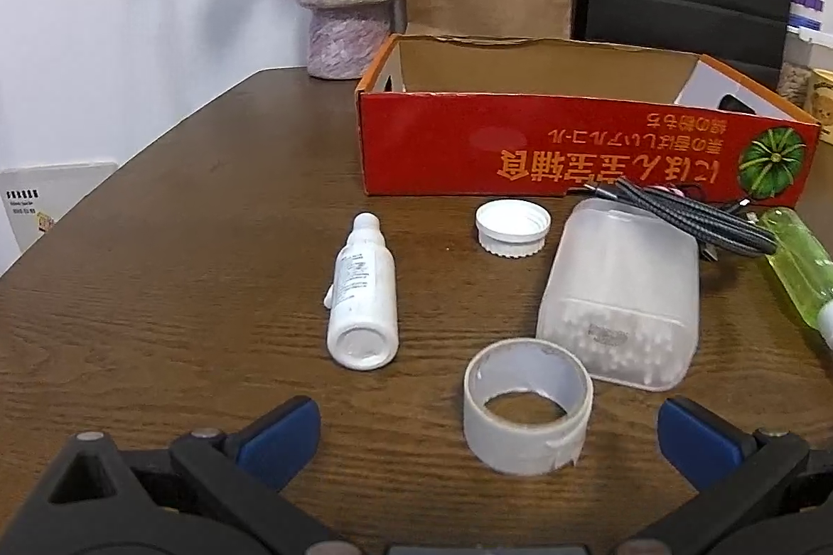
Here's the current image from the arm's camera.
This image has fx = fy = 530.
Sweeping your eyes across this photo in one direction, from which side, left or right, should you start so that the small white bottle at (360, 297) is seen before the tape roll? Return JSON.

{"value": "left"}

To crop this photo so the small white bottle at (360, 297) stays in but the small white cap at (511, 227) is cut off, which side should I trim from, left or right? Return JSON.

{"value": "right"}

